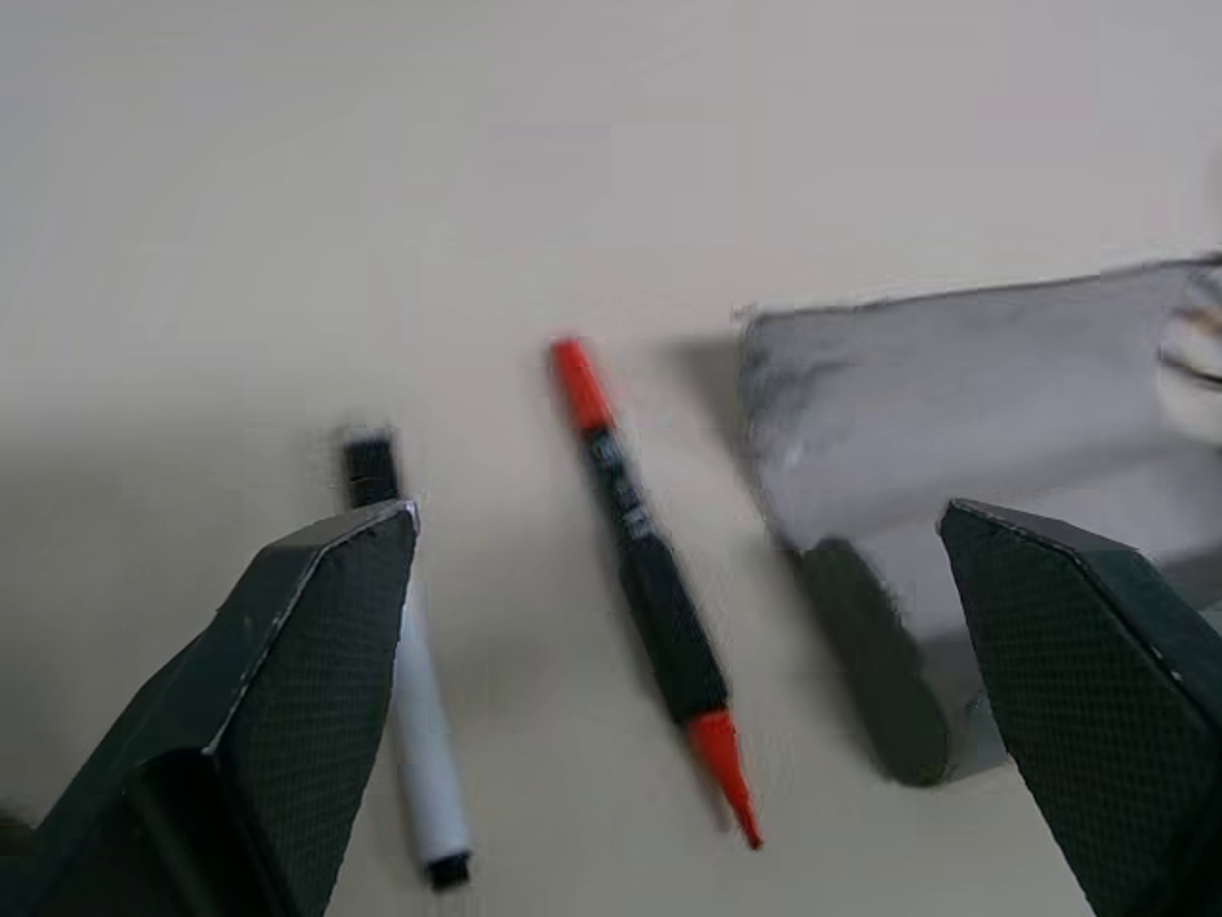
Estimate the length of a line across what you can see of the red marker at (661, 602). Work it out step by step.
Physical span: about 14.0 cm
Endpoints: (563, 341), (753, 848)
Span in pixels = sqrt((753 - 563)^2 + (848 - 341)^2) = 541 px
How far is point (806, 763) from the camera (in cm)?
16.9
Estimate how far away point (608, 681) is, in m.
0.174
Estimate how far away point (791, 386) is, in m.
0.212
